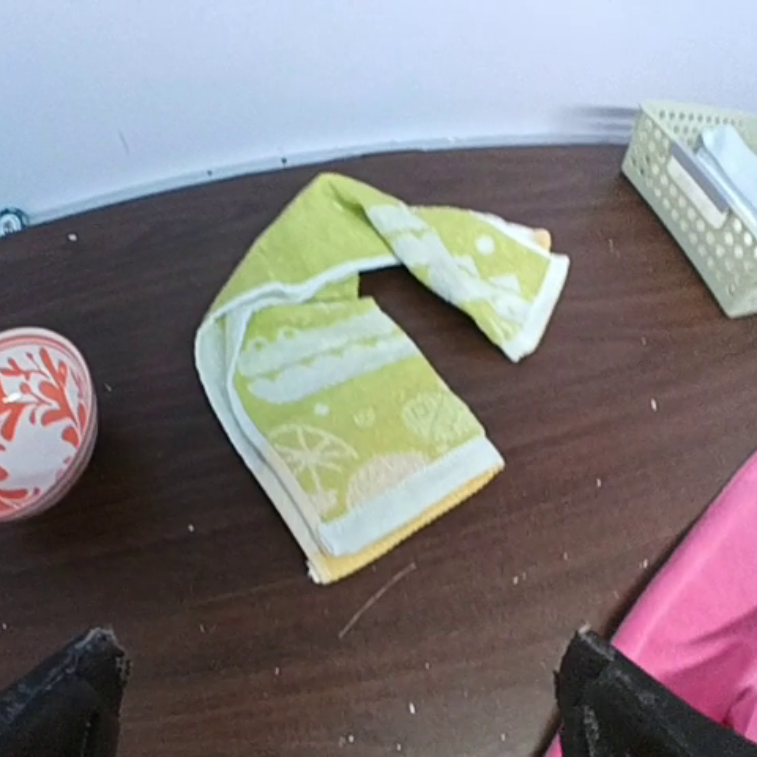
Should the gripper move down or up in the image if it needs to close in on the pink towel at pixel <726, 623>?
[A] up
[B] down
[B]
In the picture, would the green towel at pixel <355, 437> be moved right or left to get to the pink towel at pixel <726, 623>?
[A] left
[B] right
[B]
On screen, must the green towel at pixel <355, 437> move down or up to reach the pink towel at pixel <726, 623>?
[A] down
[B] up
[A]
